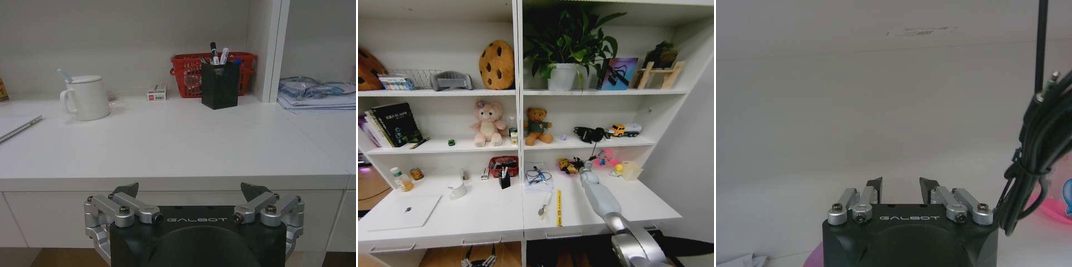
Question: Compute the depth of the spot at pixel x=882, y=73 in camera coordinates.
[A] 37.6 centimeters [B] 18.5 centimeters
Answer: [A]

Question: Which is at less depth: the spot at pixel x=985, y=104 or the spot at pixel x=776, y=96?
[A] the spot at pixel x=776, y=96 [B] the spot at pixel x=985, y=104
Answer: [A]

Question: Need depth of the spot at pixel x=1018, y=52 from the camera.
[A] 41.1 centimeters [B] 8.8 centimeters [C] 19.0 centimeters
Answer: [A]

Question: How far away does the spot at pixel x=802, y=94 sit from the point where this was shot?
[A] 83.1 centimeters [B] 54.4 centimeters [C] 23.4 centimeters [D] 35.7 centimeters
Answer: [D]

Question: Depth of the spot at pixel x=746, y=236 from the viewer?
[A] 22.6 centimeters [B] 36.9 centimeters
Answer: [B]

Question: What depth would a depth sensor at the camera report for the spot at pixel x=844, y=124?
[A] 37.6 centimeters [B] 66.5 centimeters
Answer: [A]

